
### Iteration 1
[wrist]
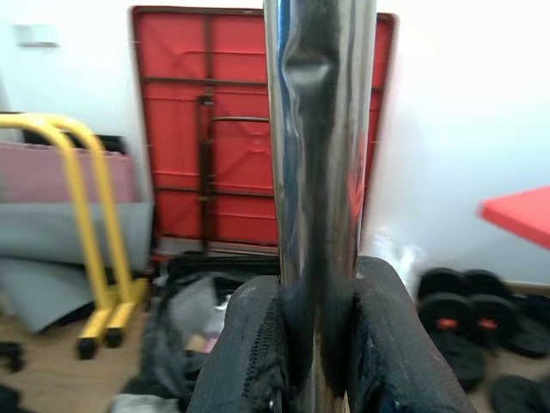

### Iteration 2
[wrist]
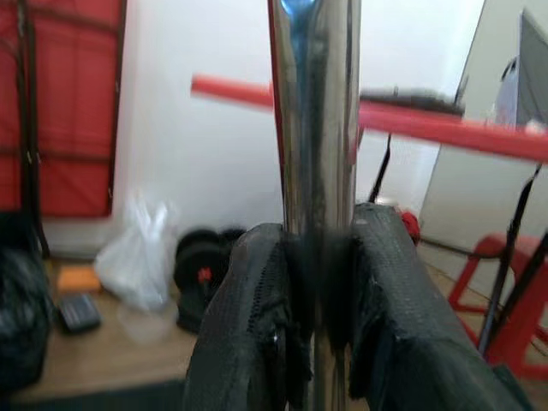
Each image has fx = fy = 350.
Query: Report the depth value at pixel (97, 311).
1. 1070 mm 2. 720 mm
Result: 1
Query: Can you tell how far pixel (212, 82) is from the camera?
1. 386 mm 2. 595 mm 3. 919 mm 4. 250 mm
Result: 2
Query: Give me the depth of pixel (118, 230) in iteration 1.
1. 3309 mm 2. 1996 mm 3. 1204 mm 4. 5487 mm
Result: 3
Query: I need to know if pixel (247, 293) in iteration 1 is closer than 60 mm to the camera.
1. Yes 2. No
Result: 2
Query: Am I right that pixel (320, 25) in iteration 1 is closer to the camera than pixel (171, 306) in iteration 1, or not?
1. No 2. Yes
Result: 2
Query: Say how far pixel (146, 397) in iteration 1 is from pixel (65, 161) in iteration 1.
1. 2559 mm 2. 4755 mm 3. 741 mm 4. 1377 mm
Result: 3
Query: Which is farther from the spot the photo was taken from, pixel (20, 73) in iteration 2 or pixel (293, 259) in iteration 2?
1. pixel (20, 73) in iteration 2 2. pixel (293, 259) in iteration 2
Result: 1
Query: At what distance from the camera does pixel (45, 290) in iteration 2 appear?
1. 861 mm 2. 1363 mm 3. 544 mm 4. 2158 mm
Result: 1
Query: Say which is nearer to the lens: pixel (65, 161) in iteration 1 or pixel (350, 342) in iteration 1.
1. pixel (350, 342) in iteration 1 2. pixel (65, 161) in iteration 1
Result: 1
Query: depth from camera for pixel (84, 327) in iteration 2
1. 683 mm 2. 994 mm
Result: 2
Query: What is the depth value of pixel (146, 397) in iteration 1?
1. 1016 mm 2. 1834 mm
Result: 1
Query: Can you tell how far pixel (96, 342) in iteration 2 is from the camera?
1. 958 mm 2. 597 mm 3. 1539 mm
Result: 1
